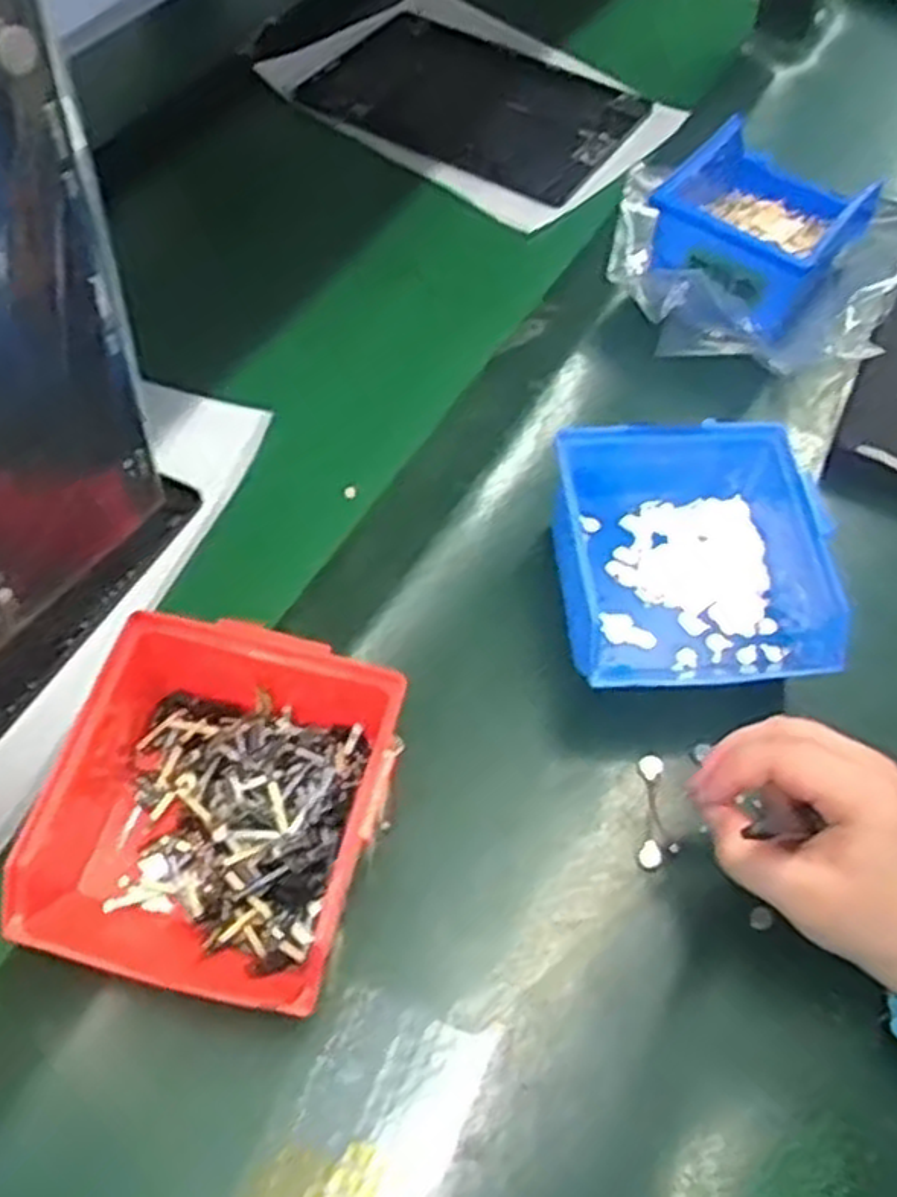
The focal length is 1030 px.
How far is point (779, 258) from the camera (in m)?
0.610
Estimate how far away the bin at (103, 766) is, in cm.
42.2
